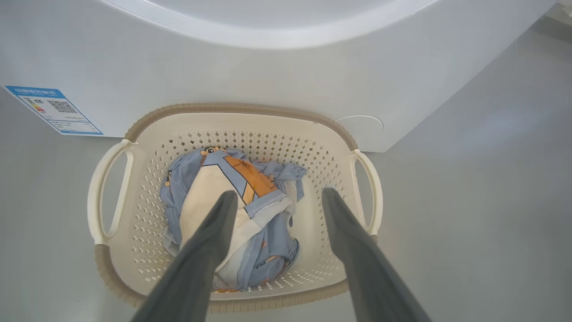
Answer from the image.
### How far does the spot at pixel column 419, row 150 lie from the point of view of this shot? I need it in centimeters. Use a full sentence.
The spot at pixel column 419, row 150 has a depth from the camera of 47.9 centimeters.

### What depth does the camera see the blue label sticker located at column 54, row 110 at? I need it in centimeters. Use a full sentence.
The depth of the blue label sticker located at column 54, row 110 is 27.7 centimeters.

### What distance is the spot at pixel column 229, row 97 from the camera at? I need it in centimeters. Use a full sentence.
The spot at pixel column 229, row 97 lies at roughly 27.4 centimeters from the camera.

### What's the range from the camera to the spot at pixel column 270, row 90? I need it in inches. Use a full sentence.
Relative to the camera, the spot at pixel column 270, row 90 sits at a depth of 10.5 inches.

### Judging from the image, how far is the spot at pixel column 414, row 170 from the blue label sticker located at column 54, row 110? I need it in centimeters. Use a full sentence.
Between the spot at pixel column 414, row 170 and the blue label sticker located at column 54, row 110, the distance is 60.2 centimeters.

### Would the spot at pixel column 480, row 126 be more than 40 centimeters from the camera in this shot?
yes

